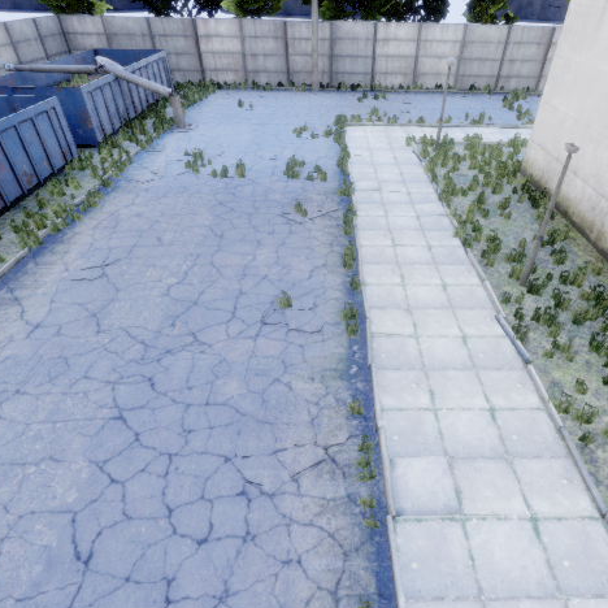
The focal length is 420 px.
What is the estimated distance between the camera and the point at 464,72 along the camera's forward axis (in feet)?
96.4

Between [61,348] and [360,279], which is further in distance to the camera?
[360,279]

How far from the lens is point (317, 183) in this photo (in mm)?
15930

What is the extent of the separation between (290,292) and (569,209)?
31.6ft

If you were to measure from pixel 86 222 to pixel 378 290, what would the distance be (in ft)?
30.5

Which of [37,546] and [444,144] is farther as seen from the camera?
[444,144]

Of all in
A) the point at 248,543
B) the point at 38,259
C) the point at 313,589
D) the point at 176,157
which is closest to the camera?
the point at 313,589

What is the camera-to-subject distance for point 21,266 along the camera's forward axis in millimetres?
11479

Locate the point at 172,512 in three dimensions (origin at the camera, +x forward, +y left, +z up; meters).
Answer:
(5.80, 1.84, -2.97)

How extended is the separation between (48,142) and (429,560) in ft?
58.8

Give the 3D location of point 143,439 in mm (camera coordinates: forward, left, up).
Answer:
(6851, 2592, -2249)

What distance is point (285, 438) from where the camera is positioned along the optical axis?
6.71 meters

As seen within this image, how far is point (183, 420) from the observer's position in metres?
7.14

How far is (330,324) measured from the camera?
9132mm

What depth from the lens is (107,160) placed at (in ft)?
59.1

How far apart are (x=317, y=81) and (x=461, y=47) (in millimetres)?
9858

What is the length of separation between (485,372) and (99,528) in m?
6.89

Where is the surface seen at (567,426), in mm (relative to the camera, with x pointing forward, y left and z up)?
(6622, -4530, -2118)

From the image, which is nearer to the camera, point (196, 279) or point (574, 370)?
point (574, 370)

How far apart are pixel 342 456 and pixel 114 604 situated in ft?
11.4

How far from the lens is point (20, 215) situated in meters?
14.1

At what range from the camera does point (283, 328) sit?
9078 millimetres

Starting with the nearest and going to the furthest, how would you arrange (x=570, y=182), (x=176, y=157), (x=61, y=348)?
(x=61, y=348)
(x=570, y=182)
(x=176, y=157)
